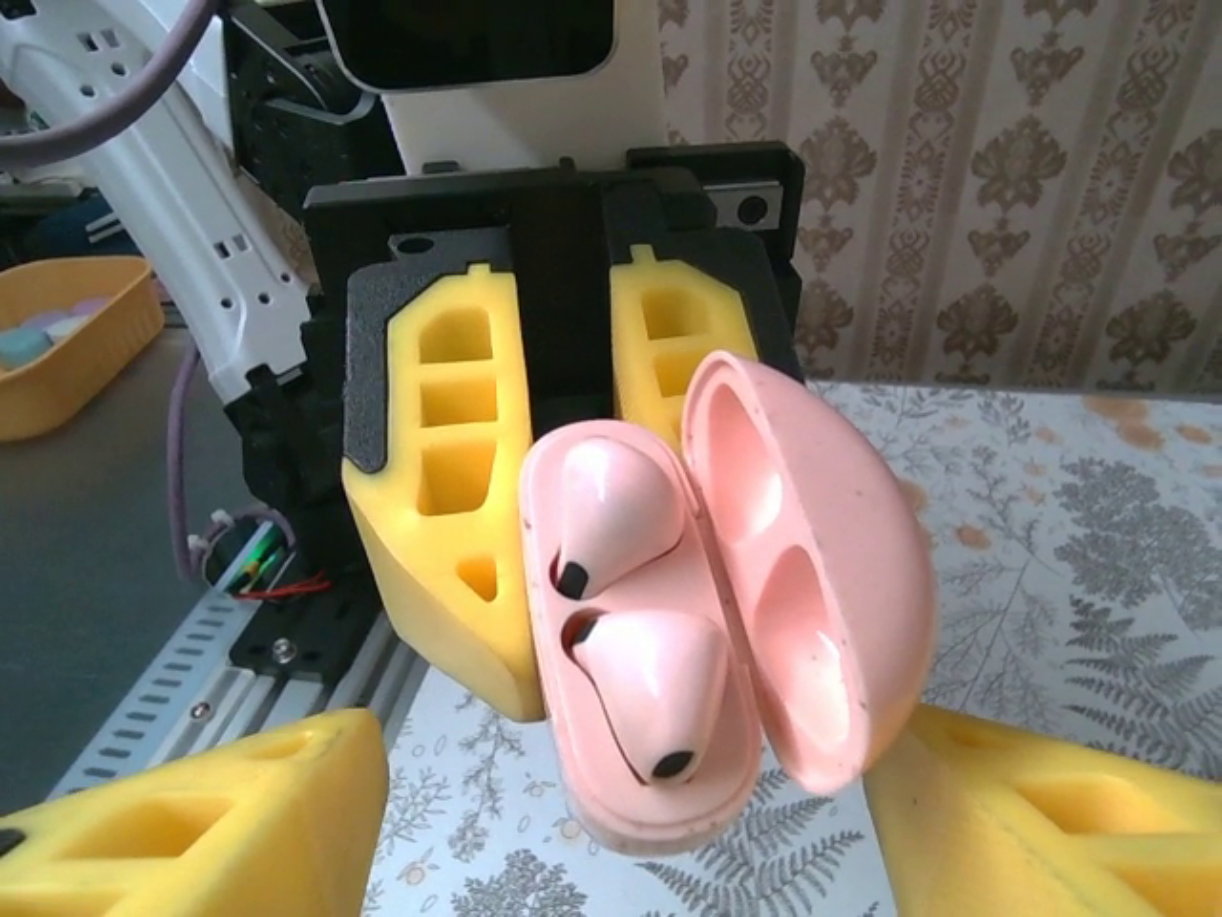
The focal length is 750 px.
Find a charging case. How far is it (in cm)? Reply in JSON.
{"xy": [640, 812], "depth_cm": 7.0}
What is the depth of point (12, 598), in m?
0.48
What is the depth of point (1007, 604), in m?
0.43
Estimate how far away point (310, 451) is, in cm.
40.2
